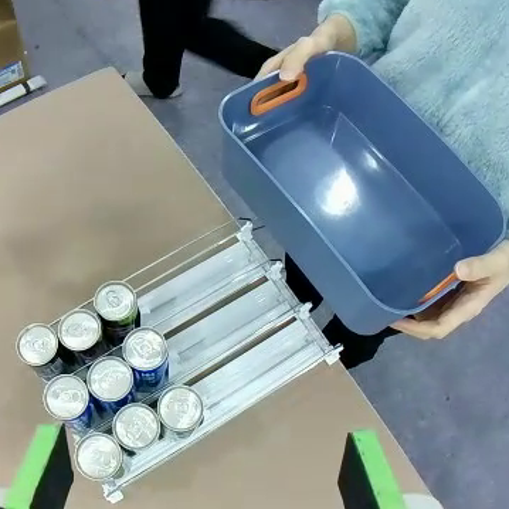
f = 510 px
Quick check: width of one of the cans? 5.1 cm
Is the cans or the dispenser the nearer one? The cans
